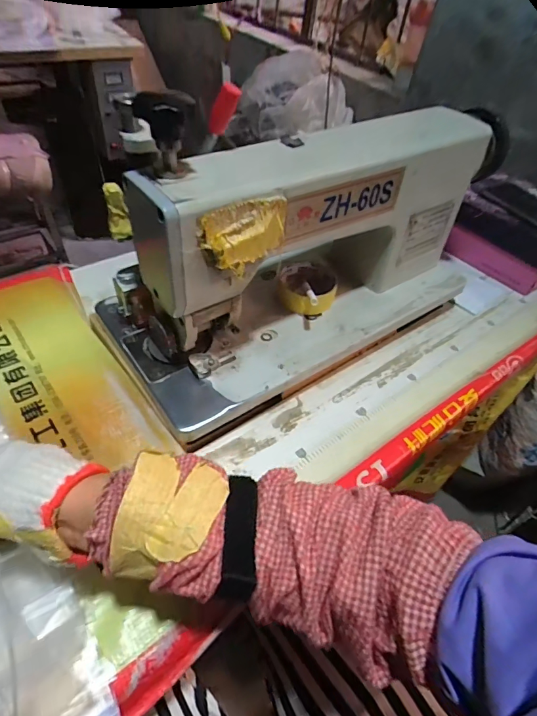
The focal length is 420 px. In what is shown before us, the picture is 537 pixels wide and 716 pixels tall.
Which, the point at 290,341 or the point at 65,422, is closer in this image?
the point at 65,422

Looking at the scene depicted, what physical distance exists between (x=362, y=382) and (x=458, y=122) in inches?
13.72

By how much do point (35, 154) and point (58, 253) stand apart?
38.2 centimetres

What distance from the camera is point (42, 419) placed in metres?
0.434

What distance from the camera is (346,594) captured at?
24.0cm

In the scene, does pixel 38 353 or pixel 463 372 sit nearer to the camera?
pixel 38 353

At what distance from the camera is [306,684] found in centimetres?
44.3

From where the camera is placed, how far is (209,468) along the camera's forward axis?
0.281 m

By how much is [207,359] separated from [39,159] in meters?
1.334

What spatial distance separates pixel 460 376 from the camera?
58.8 cm

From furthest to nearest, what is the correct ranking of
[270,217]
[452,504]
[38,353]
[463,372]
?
[452,504]
[463,372]
[38,353]
[270,217]

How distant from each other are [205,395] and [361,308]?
25.5 cm

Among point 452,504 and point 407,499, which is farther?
point 452,504

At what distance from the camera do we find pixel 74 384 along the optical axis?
47.0 cm

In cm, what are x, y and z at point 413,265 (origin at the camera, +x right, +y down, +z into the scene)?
(21.3, -13.6, 61.1)

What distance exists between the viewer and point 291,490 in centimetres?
28.0

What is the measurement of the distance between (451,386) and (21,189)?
1.483m

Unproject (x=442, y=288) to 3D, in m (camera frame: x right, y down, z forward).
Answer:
(0.268, -0.107, 0.643)

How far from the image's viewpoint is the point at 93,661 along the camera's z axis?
30.6cm

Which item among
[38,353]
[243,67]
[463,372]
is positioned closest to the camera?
[38,353]

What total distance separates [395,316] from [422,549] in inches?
15.17

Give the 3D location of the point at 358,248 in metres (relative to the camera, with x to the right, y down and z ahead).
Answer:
(0.128, -0.155, 0.592)

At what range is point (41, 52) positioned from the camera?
1547 mm
